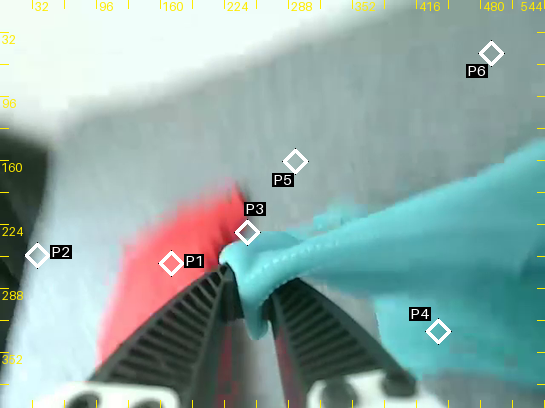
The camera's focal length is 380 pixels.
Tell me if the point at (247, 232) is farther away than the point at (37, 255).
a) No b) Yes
a
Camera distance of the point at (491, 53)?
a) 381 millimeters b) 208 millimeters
a
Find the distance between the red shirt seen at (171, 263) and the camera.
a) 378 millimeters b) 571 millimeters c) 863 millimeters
a
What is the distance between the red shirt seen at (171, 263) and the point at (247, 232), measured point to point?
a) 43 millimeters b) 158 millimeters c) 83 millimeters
c
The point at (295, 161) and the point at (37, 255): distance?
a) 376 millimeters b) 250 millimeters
a
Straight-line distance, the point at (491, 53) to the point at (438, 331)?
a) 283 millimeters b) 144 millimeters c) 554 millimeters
a
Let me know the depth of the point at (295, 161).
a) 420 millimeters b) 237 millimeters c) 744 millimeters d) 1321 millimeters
a
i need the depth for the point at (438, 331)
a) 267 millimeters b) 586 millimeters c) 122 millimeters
a
